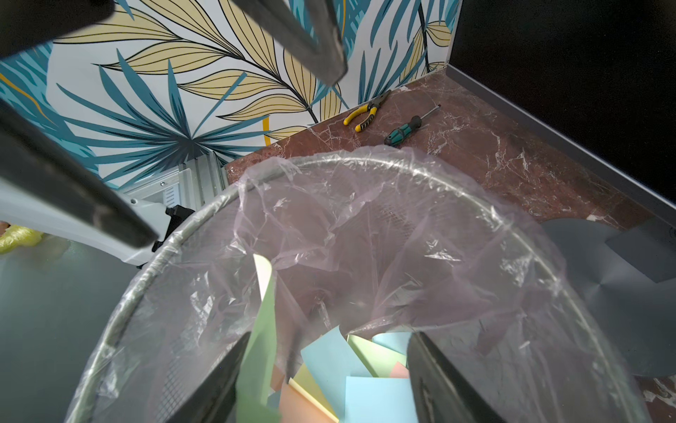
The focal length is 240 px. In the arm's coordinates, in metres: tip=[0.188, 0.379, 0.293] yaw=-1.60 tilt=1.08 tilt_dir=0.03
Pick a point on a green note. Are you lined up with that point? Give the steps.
Green note: at (259, 347)
Spot straight below the gripper: (353, 370)
Error right in the picture ≈ -0.026 m
Error up in the picture ≈ -0.003 m
Picture right, in the arm's axes = (cos(yaw), sin(yaw)) = (cos(-1.60), sin(-1.60)) = (-0.029, -1.000)
Picture up, in the arm's axes = (-sin(yaw), cos(yaw)) = (1.000, -0.029)
Move = error right · picture right + error up · picture up = -0.026 · (-0.029, -1.000) + (-0.003) · (1.000, -0.029) = (-0.002, 0.026) m
New position = tip + move = (0.188, 0.379) + (-0.002, 0.026) = (0.186, 0.405) m
Distance to move = √((-0.002)² + 0.026²) = 0.026 m
Lined up (within 0.02 m)? 0.026 ≥ 0.02, so no
